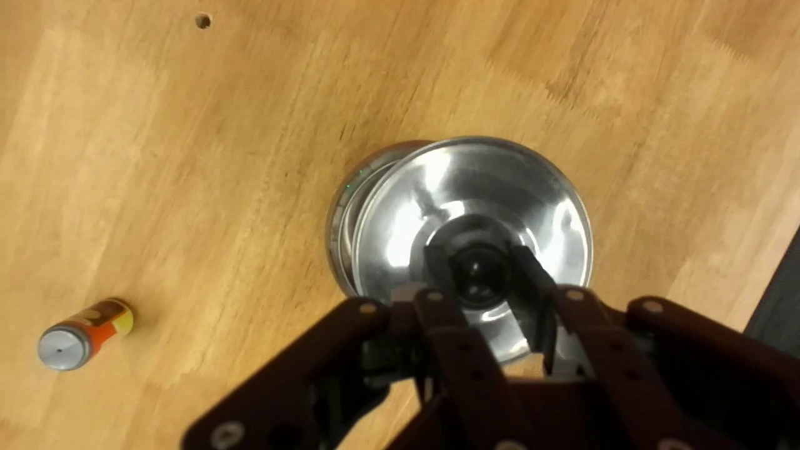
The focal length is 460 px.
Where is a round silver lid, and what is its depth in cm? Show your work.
Position in the image: (479, 177)
Edges: (356, 224), (583, 206)
Size in pixels = sqrt((583 - 356)^2 + (224 - 206)^2) = 228 px
Real size: about 8.9 cm
Distance from the camera = focal length * real size / size in pixels = 460 * 8.9 / 228 = 18.0 cm
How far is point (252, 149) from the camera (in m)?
0.305
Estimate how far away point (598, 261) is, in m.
0.336
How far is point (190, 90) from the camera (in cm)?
29.7
